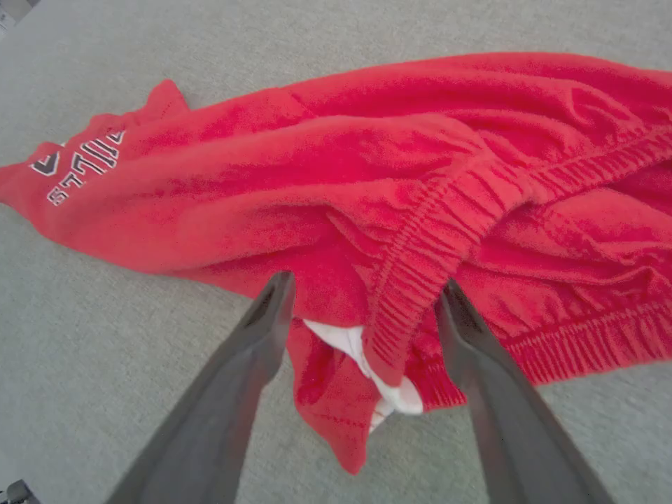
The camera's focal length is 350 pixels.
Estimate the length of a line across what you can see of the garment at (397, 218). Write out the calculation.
Actual span ≈ 14.3 cm
Edges: (384, 65), (414, 414)
Span in the image = √((414 - 384)² + (414 - 65)²) = 350 px
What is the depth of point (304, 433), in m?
0.137
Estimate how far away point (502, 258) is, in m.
0.122
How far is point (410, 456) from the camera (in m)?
0.125
